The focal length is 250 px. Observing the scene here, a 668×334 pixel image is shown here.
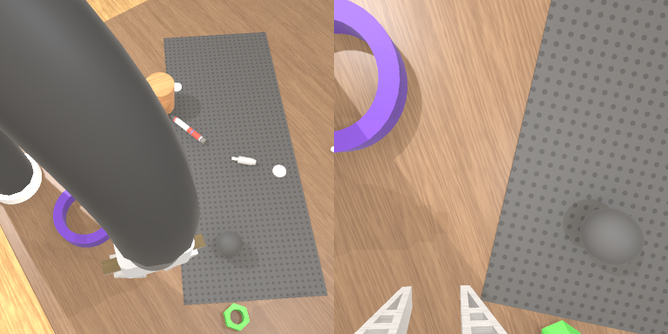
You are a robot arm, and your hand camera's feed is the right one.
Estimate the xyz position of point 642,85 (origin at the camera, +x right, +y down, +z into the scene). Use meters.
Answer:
(0.105, -0.062, 0.209)

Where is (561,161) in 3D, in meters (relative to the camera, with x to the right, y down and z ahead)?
(0.045, -0.004, 0.206)

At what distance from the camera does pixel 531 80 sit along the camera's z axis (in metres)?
0.198

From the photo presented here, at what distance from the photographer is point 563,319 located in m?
0.221

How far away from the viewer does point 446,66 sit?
187 millimetres

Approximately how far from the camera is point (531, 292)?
212 millimetres

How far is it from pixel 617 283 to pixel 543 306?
0.209 ft

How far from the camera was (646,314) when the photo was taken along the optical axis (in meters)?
0.229

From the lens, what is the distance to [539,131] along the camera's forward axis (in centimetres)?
20.1

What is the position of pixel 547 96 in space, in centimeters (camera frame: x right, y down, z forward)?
(3.4, -5.4, 19.9)

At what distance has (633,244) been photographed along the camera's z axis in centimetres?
17.6

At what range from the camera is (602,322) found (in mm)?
224

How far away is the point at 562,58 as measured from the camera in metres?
0.198
